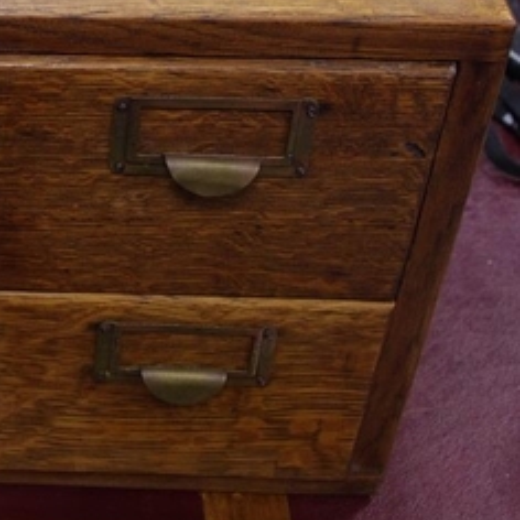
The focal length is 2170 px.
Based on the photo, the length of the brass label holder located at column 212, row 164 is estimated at 0.07 metres.
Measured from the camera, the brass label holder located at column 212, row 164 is 0.79 metres away.
